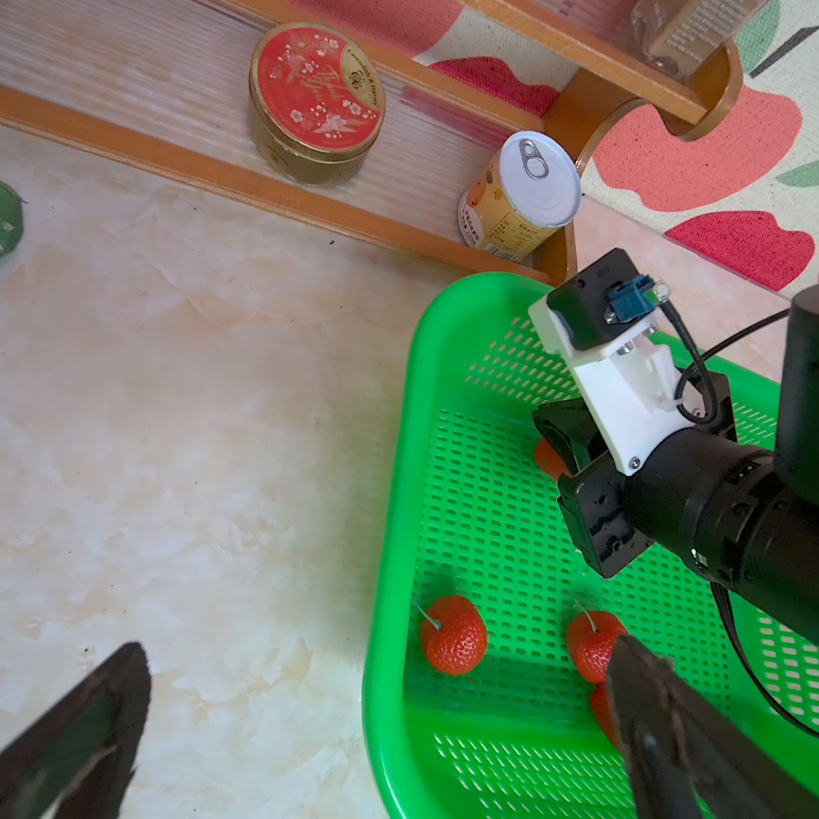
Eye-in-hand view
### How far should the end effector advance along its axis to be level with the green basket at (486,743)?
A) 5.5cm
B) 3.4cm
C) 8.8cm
C)

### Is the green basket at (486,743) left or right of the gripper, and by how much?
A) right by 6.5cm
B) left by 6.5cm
A)

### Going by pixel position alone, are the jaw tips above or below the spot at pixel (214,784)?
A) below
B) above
B)

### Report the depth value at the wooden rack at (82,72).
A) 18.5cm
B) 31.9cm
B)

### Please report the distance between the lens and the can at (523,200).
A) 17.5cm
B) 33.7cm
B)

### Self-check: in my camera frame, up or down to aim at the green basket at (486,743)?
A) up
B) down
B)

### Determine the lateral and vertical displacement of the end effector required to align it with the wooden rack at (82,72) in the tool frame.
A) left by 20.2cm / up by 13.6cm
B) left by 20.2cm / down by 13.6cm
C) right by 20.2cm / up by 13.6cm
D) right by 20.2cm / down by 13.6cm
A)

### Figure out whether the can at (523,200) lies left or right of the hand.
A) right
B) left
A)

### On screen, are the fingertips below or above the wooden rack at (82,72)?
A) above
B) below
B)

